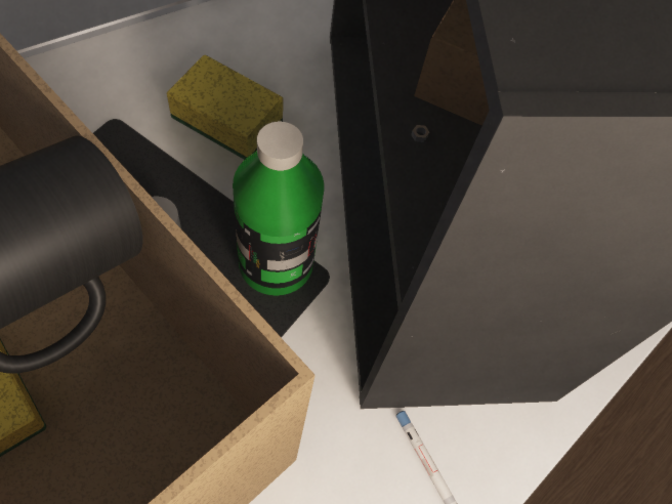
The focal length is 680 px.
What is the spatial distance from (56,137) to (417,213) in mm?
240

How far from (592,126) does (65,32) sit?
0.61 m

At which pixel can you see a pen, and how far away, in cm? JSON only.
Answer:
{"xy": [434, 475], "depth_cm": 52.2}

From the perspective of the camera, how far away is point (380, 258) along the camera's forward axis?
0.60 meters

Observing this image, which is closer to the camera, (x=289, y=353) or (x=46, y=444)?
(x=289, y=353)

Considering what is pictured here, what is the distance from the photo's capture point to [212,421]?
0.53m

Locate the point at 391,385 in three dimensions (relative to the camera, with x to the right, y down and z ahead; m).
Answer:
(0.040, 0.096, 0.493)

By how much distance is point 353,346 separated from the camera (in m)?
0.57

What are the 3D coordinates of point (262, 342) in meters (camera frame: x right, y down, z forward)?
(-0.037, 0.046, 0.349)

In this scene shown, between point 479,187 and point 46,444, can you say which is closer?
point 479,187

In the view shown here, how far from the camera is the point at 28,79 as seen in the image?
1.316 feet

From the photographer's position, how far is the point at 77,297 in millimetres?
566

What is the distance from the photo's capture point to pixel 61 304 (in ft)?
1.84

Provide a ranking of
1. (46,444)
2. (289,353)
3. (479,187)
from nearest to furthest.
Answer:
(479,187) → (289,353) → (46,444)

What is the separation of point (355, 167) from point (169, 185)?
17.4 cm

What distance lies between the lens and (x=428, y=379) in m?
0.48

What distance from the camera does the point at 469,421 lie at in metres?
0.55

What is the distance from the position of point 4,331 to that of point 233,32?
0.38m

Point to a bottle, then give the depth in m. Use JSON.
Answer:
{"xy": [277, 211], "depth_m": 0.470}
